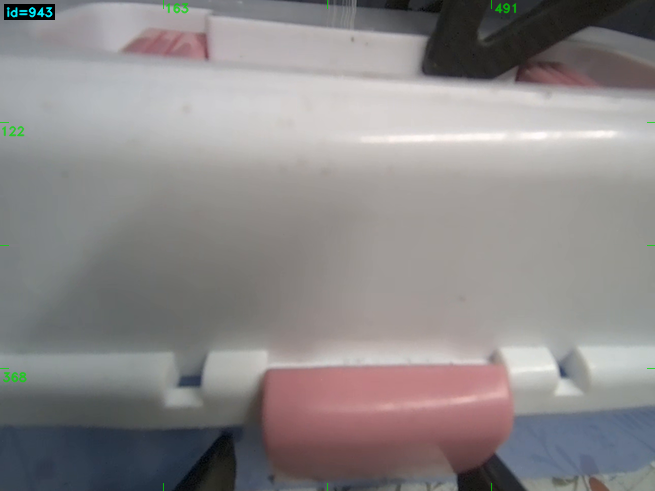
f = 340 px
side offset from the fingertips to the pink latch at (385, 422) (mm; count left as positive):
-8
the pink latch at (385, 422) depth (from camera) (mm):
65
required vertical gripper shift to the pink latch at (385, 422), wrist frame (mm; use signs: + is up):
33
